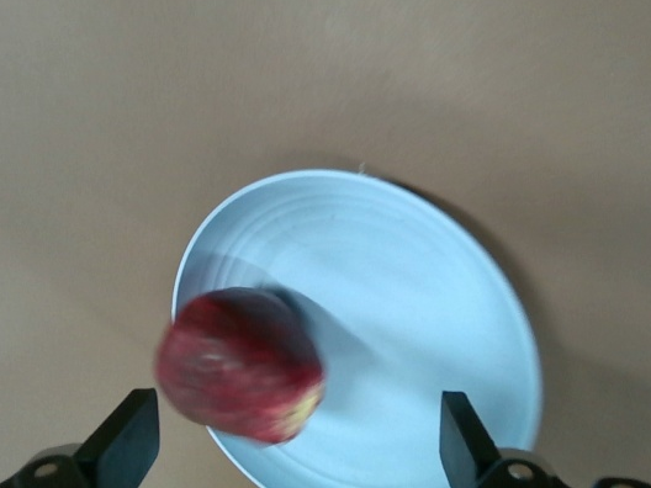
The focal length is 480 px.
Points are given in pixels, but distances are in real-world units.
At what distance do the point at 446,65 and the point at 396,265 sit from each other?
95mm

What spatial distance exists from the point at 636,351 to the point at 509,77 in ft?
0.43

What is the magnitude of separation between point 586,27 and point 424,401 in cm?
18.4

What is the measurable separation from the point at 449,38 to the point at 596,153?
7.9 cm

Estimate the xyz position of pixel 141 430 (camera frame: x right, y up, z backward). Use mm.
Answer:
(-53, -54, -138)

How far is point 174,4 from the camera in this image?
0.26 m

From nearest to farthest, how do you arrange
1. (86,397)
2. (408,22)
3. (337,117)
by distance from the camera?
(408,22), (337,117), (86,397)

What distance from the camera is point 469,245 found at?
0.21m

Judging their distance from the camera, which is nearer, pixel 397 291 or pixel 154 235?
pixel 397 291

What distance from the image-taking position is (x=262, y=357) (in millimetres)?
214

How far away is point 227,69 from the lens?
254 mm

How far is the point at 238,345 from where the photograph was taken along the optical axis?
0.709ft

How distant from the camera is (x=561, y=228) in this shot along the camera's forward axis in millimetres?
206

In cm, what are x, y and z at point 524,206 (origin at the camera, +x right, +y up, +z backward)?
(8.8, 1.7, -21.0)

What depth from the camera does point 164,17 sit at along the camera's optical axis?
10.30 inches

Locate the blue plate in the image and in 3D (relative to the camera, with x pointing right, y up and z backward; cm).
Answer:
(424,344), at (4.9, -5.0, -23.8)

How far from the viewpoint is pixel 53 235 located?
34.0 centimetres

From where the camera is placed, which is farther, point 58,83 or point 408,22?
point 58,83
